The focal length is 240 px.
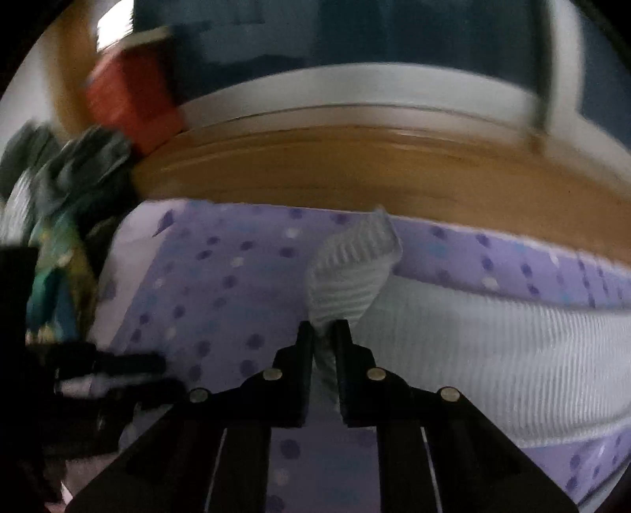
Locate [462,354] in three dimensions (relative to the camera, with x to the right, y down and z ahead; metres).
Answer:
(0.084, 0.051, 0.114)

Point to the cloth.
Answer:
(355, 257)

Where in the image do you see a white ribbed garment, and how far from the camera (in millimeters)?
(453, 339), 120 millimeters

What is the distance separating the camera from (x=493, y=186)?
15.9 cm

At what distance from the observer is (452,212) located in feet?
0.627

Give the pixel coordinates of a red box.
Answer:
(130,98)

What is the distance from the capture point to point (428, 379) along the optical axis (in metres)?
0.112

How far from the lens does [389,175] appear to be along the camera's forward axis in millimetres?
195

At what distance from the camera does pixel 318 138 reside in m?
0.197

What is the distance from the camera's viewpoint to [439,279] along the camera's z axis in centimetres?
15.9

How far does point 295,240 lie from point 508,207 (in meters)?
0.197

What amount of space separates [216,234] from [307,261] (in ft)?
0.343

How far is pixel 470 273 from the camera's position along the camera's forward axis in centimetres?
15.7

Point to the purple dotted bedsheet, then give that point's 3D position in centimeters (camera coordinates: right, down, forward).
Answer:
(221, 284), at (-7.8, 1.6, 18.8)

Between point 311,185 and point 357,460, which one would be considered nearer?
point 357,460

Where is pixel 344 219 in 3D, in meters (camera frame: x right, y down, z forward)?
(0.025, -0.039, 0.210)

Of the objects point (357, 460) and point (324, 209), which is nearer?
point (357, 460)

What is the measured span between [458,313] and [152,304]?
25.2 cm

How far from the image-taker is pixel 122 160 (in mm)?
287

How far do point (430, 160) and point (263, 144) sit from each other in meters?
0.158

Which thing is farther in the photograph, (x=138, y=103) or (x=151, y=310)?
(x=138, y=103)
